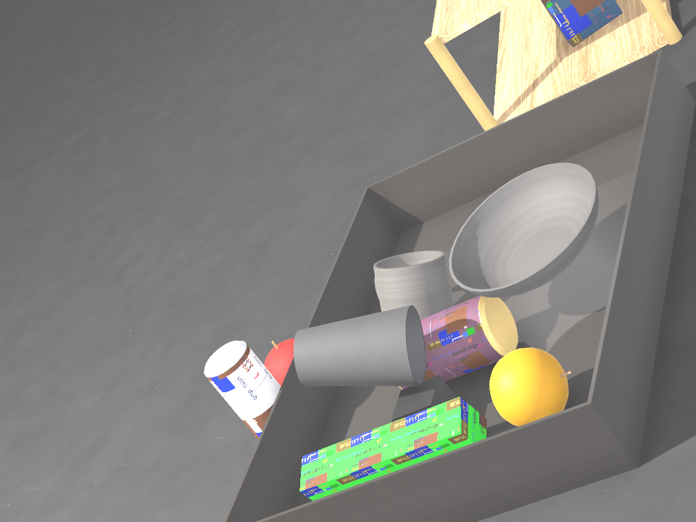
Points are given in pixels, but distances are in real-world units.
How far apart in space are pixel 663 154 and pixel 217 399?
61.4 centimetres

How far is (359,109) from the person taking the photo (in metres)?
2.532

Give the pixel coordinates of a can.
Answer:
(467, 337)

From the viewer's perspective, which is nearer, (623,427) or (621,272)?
(623,427)

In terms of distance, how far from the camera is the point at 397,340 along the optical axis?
1597 mm

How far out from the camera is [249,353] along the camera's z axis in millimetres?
1745

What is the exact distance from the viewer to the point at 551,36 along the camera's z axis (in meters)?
2.262

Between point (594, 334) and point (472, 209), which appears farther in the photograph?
point (472, 209)

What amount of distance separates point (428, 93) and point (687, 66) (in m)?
0.519

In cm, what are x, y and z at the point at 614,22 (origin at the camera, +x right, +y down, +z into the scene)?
(33.6, -30.1, 217.1)

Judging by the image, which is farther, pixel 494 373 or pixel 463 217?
pixel 463 217

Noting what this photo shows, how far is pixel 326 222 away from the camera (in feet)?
7.405

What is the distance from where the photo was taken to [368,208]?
203.4 centimetres

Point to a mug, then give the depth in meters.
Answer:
(414, 282), 1.741 meters

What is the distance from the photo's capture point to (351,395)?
1.818 meters

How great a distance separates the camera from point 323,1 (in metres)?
3.123

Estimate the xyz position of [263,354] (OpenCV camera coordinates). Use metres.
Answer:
(-0.100, 0.111, 2.044)

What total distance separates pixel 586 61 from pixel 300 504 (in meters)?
0.729

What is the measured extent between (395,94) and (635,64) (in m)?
0.667
